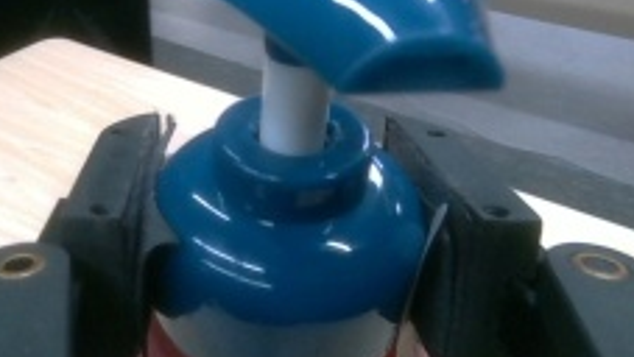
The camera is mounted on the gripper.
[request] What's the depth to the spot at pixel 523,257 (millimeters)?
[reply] 78
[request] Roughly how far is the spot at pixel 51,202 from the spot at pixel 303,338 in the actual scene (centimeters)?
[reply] 40.8
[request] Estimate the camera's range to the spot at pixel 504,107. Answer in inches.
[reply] 71.4
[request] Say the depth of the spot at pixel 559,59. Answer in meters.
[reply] 2.045
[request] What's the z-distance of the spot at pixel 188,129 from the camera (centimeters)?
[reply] 51.8
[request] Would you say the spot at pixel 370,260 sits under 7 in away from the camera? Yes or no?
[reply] yes
